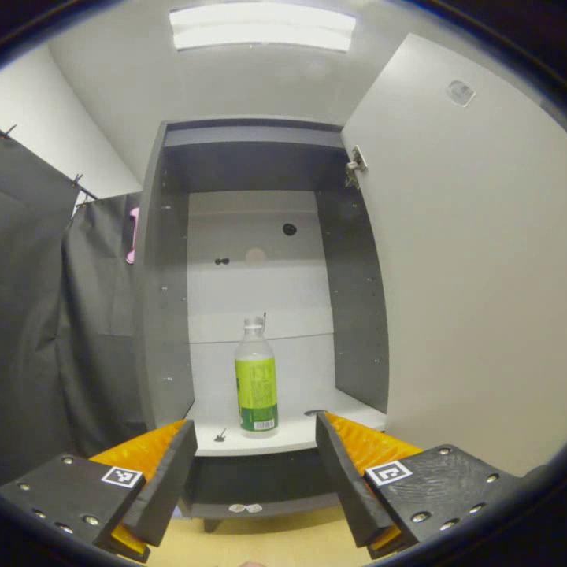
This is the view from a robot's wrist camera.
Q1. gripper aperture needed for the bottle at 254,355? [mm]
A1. ~61 millimeters

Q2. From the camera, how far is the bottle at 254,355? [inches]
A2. ~14.7 inches

